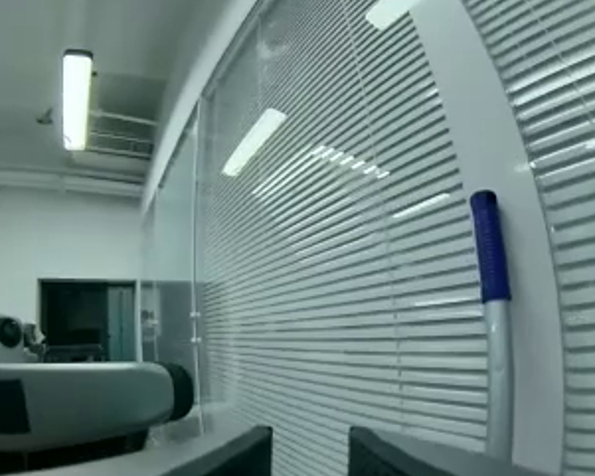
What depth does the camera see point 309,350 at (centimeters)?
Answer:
62.2cm.
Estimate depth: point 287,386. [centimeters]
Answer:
67.6cm.
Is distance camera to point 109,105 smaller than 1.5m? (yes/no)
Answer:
No.
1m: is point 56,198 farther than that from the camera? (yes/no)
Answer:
Yes.
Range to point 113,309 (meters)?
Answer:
3.535m.
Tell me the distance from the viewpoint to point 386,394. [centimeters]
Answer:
44.0cm.
